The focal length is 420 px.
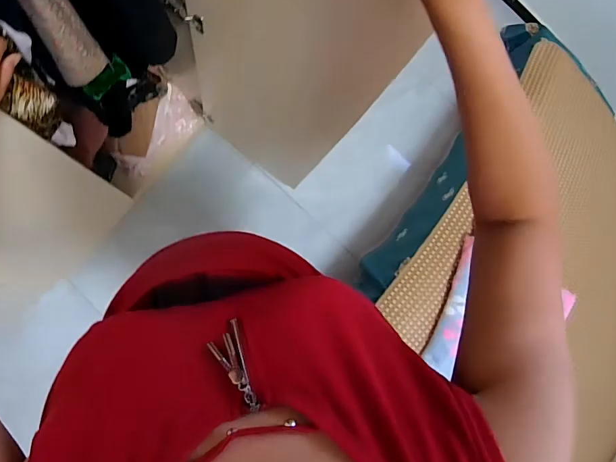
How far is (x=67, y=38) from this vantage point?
44.2cm

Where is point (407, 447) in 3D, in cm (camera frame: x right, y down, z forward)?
(6.6, 12.5, 21.4)

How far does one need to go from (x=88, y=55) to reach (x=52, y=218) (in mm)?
465

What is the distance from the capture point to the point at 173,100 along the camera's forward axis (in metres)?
1.282

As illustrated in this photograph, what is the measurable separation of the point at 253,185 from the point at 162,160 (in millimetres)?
341

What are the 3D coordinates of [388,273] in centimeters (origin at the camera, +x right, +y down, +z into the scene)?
(26.0, 13.9, 131.2)

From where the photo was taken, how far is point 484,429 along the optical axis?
21.9 centimetres

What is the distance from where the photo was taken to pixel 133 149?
3.772 feet

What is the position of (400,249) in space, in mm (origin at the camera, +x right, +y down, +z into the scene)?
(306, 64, 1336)

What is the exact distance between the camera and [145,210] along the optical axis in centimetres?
145.2

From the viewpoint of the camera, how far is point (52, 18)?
0.395m

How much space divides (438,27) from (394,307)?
34.39 inches

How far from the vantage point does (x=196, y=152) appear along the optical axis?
142.1cm

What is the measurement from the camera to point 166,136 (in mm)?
1318

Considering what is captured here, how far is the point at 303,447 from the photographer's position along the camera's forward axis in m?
0.214
